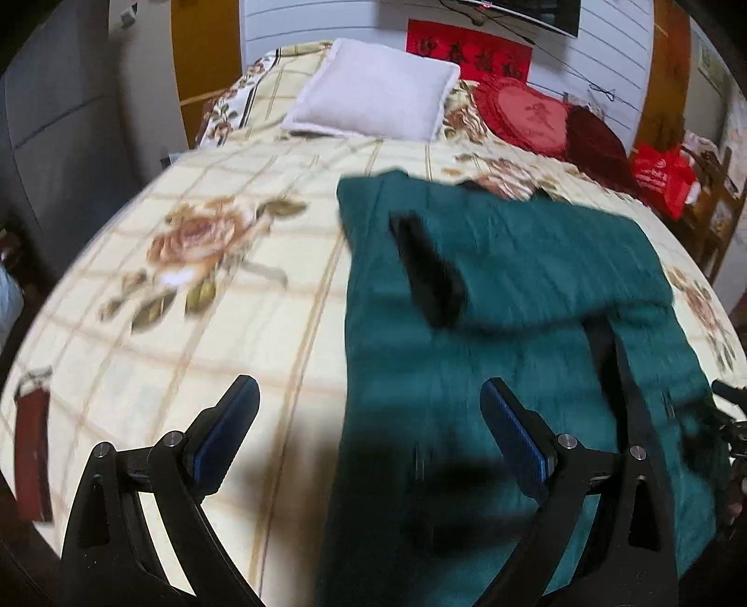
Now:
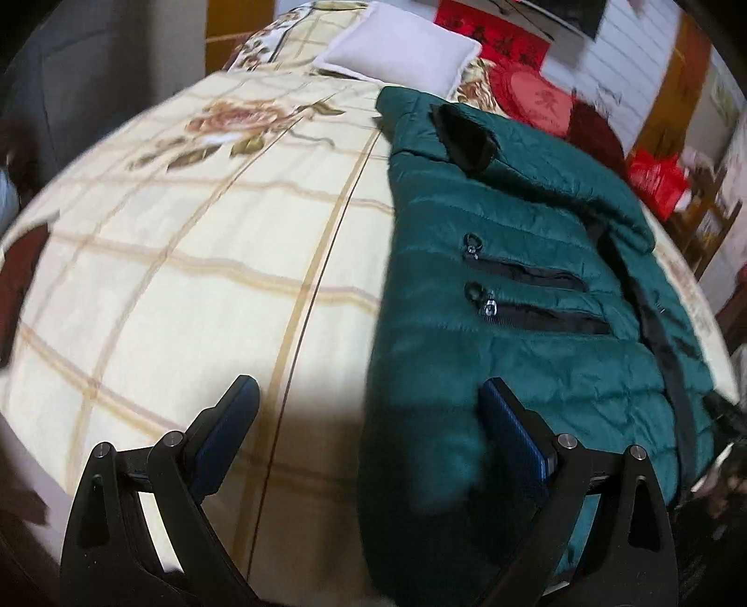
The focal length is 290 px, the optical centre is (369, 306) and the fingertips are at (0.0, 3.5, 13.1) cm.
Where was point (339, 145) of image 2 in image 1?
[294, 279]
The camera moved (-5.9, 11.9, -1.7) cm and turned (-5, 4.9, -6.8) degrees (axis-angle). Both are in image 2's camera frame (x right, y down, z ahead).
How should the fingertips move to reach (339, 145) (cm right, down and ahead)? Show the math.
In image 1: (294, 279)
Lens distortion: too large to triangulate
Depth by eye ≈ 28.6 cm
Right of the camera ≈ -3.3 cm
Down from the camera ≈ -17.9 cm
From the fingertips = (right, down, depth) - fingertips = (-3.3, -17.9, 28.6) - (0.0, 3.5, 13.1) = (-3.3, -21.4, 15.5) cm
Would closing now pinch that exact spot? no
